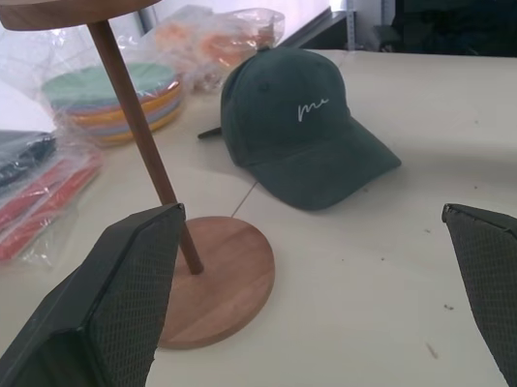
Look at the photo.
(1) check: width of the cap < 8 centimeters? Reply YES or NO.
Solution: NO
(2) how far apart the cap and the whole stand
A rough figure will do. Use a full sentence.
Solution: Measured in 3D, the distance from the cap to the whole stand is 23 centimeters.
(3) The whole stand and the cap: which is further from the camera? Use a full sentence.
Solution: For the whole stand versus the cap, the deeper object is the cap.
